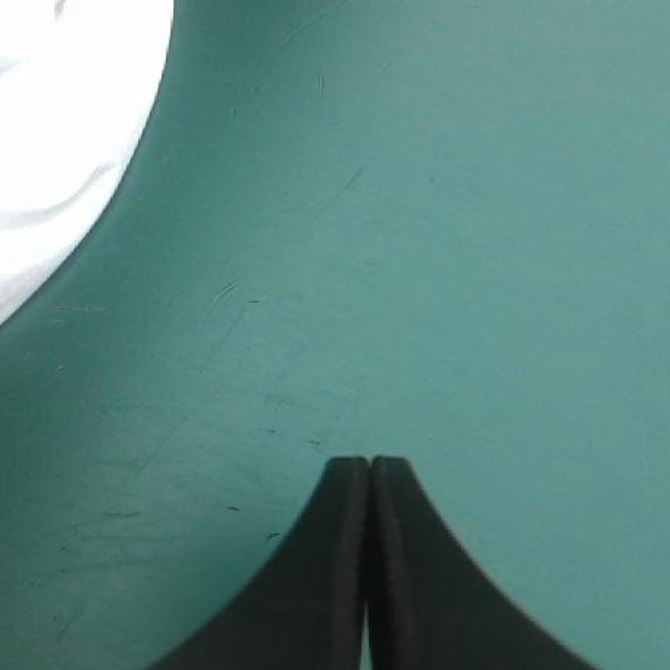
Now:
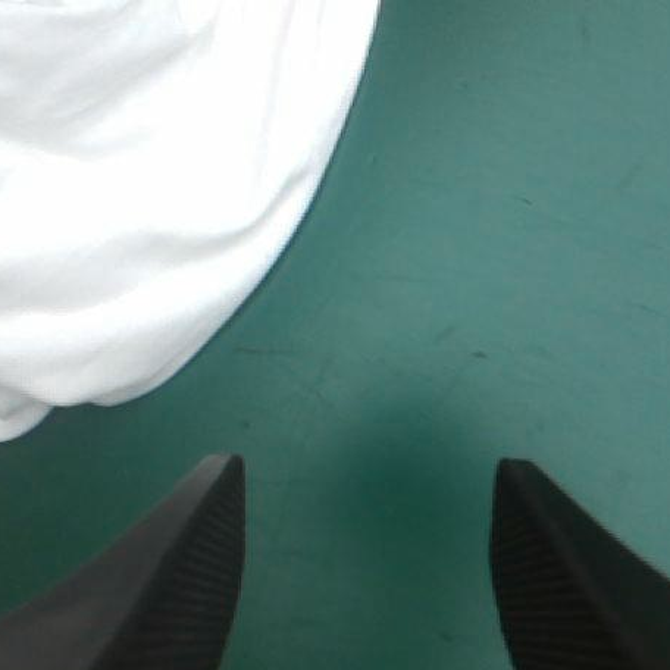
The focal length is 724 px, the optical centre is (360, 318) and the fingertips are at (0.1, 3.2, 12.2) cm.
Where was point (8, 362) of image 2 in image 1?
out of view
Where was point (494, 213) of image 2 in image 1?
[260, 200]
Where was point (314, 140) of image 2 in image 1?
[119, 141]
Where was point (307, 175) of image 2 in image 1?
[113, 167]
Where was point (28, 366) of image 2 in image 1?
out of view
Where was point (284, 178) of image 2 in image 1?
[94, 168]
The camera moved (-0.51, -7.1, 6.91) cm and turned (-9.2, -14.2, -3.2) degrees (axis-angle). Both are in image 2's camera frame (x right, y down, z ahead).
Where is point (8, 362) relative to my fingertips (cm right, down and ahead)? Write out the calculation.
Same point in image 1: out of view, so can't triangulate
Estimated depth ≈ 23.2 cm
Right of the camera = (x - centre x) · depth / focal length = (8 - 360) · 23.2 / 724 = -11.3 cm
Down from the camera = (y - centre y) · depth / focal length = (362 - 318) · 23.2 / 724 = 1.4 cm
From the fingertips = (right, down, depth) - fingertips = (-11.3, 1.4, 23.2) - (0.1, 3.2, 12.2) = (-11.4, -1.8, 11.0) cm
Is that point where the fingertips would close? no
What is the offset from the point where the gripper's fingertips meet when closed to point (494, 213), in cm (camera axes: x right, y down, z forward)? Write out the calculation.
Same point in image 1: (260, 200)
Lens distortion: small
Corrected for the turn = (260, 200) rotated by (9.2, 14.2, 3.2) degrees = (451, 76)
Disparity in y = 76 - 213 = -137 px
Pixels from centre = 76 - 318 = -242 px
Depth = (focal length · move down - pixels from centre · move ahead) / disparity = (724 · (-7.1) - (-242) · 6.91) / (-137) = (-5140.4 - (-1672.22)) / (-137) = -3468.18 / (-137) = 25.3 cm
Right of the camera = (x - centre x) · depth / focal length = (494 - 360) · 25.3 / 724 = 4.7 cm
Down from the camera = (y - centre y) · depth / focal length = (213 - 318) · 25.3 / 724 = -3.7 cm
From the fingertips = (right, down, depth) - fingertips = (4.7, -3.7, 25.3) - (0.1, 3.2, 12.2) = (4.6, -6.9, 13.1) cm
Is that point where the fingertips would close? no
